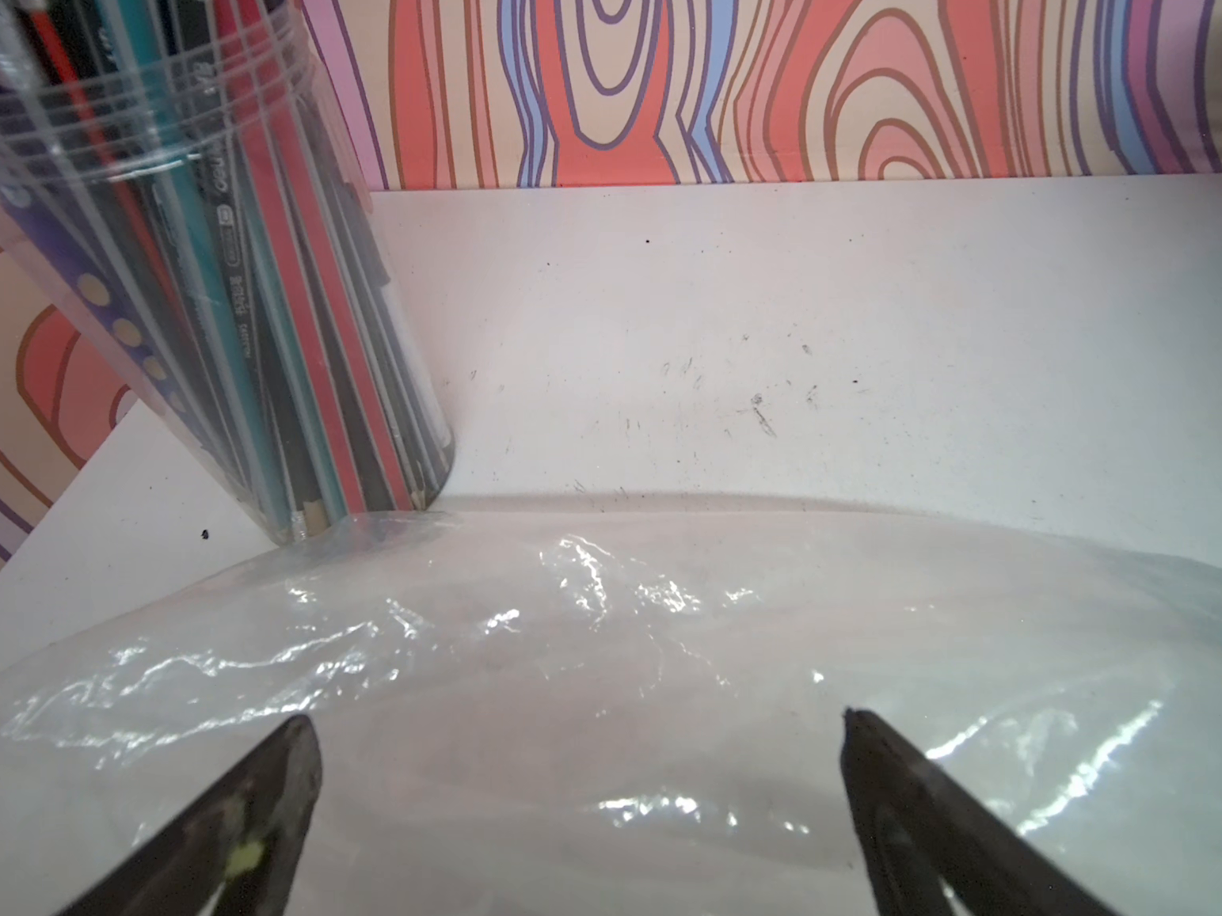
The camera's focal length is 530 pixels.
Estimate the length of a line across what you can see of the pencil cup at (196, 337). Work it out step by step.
True size ~ 13.4 cm
Opposite edges: (106, 74), (258, 519)
Size in pixels = sqrt((258 - 106)**2 + (519 - 74)**2) = 470 px
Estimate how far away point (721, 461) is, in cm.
22.2
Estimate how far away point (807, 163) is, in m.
0.39
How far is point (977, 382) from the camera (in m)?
0.24
